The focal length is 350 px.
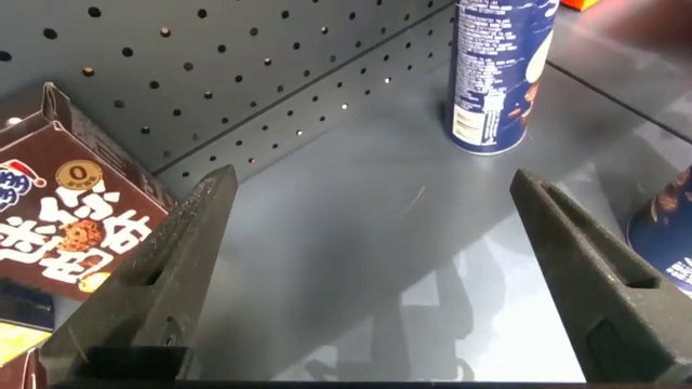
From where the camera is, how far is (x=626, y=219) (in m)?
0.243

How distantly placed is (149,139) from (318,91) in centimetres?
13.4

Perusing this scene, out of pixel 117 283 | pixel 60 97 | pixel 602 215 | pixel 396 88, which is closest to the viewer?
pixel 117 283

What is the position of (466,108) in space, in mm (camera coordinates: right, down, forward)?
(83, -63, 252)

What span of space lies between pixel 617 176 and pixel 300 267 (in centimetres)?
24.4

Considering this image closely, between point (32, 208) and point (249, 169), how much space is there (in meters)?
0.154

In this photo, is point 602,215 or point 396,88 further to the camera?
point 396,88

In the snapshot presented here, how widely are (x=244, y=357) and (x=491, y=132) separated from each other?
0.764 feet

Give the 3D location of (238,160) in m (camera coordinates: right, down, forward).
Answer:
(-0.093, -0.032, 0.302)

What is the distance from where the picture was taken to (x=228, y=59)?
0.240 meters

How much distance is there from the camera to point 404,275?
0.247 meters

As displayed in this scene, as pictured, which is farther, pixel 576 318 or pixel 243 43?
pixel 243 43

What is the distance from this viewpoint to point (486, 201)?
268 millimetres

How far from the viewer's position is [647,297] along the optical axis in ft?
0.247

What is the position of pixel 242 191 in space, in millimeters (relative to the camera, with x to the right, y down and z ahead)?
(-93, -6, 315)

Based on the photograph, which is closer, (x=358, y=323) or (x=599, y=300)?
(x=599, y=300)

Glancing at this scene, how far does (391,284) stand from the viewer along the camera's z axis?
24.5cm

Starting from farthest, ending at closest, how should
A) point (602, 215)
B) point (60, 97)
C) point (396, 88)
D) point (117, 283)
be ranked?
point (396, 88), point (602, 215), point (60, 97), point (117, 283)

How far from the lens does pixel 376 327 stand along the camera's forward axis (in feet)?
0.757

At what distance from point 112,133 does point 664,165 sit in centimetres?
38.8

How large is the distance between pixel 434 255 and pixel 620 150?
0.170 metres

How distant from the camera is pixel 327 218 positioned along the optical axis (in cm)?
28.3

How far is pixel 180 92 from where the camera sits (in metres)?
0.237
